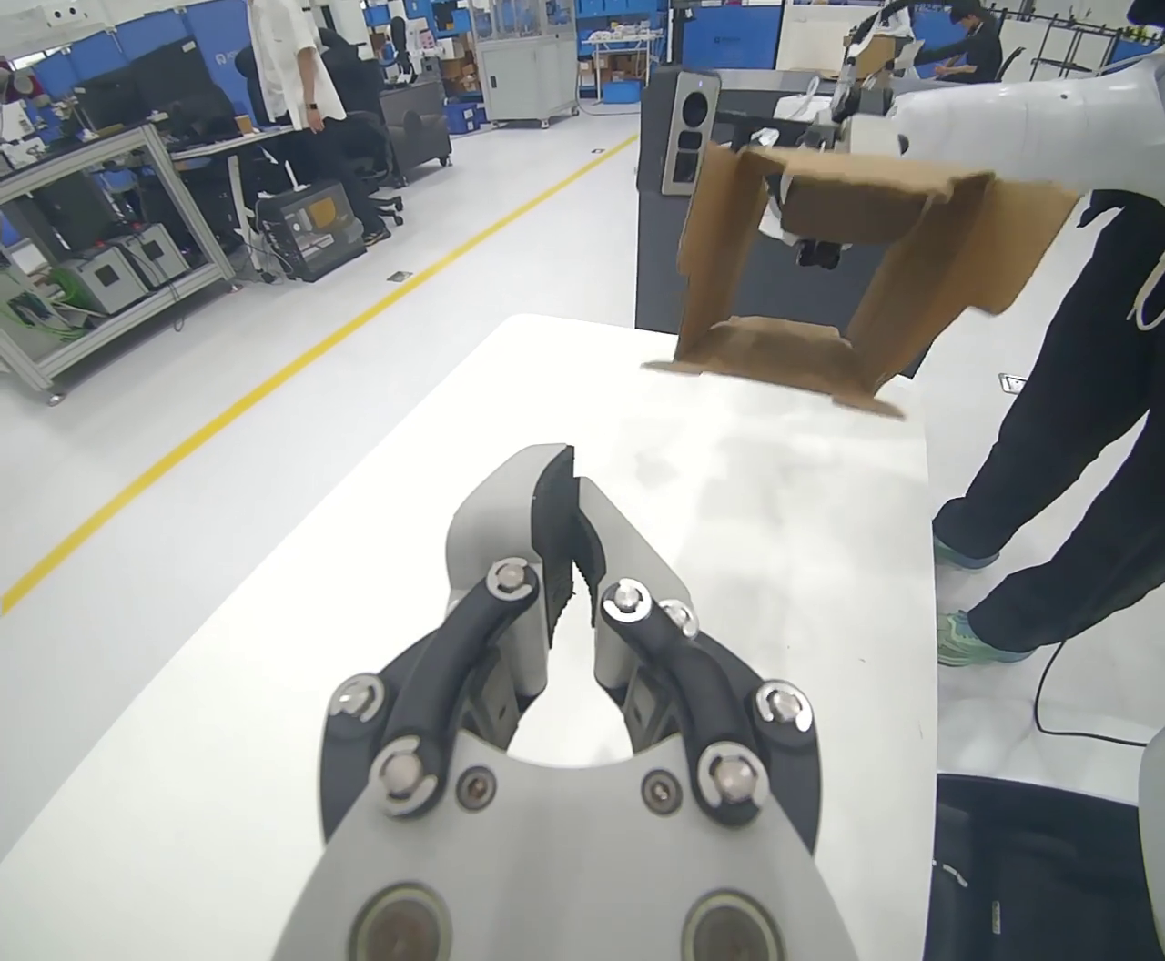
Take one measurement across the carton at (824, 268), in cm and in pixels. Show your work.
Real size ≈ 9.5 cm
Opposite edges: (680, 239), (1008, 307)
Size in pixels = √((1008 - 680)² + (307 - 239)²) = 335 px
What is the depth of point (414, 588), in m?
0.410
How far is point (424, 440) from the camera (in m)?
0.541
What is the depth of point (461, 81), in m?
4.938
